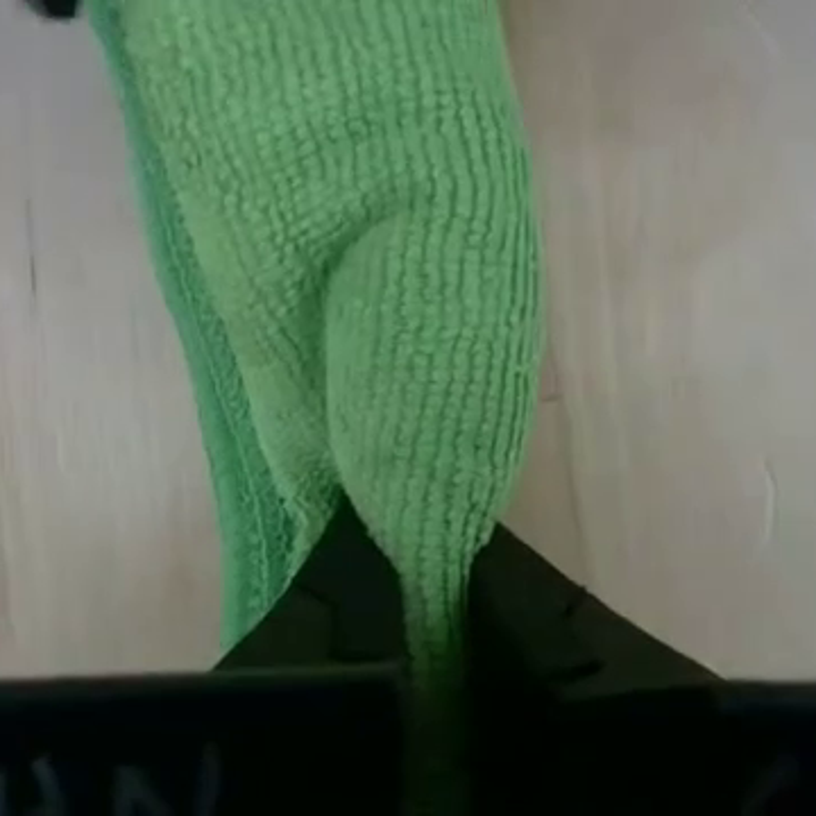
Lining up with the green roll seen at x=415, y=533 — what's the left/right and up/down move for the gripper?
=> Go 0.002 metres left and 0.011 metres up.
